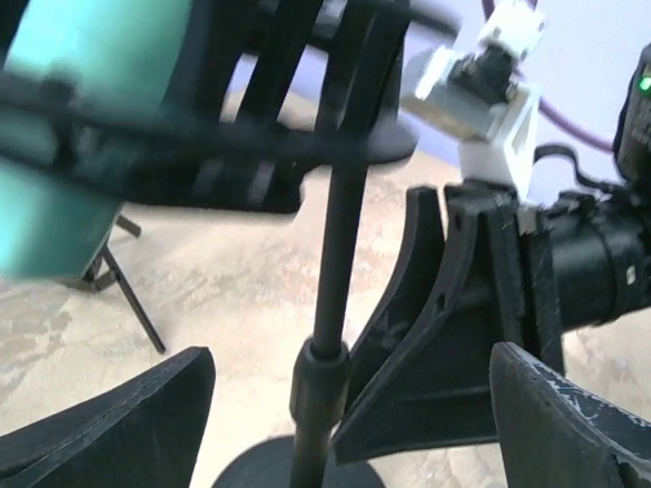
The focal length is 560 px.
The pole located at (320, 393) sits 240 millimeters from the camera.
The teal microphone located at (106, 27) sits 105 millimeters from the camera.
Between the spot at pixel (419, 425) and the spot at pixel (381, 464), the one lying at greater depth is the spot at pixel (381, 464).
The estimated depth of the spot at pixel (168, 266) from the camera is 495 millimeters.
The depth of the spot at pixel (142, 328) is 431 millimeters.
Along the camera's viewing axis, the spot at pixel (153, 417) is 108 millimeters out.
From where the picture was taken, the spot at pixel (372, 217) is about 603 millimeters away.
